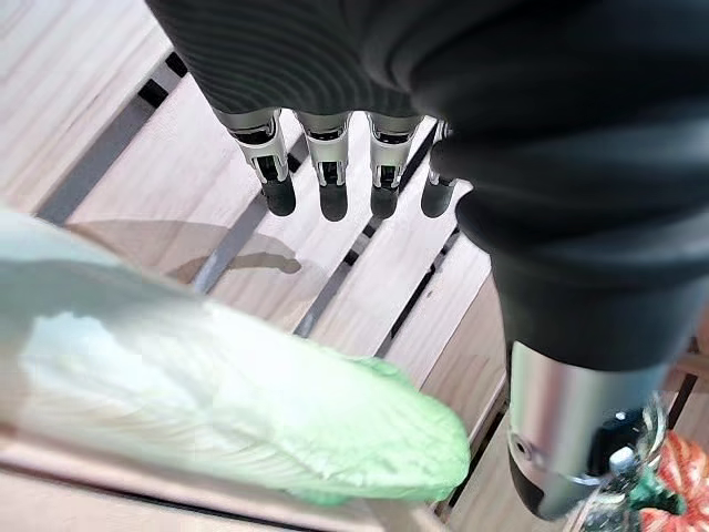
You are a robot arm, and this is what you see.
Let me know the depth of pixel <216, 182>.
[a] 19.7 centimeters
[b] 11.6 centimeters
a
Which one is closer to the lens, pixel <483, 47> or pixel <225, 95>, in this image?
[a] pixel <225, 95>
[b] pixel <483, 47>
b
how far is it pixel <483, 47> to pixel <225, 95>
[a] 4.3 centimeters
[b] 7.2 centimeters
b
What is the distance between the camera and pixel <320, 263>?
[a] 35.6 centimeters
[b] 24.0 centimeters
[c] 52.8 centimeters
b
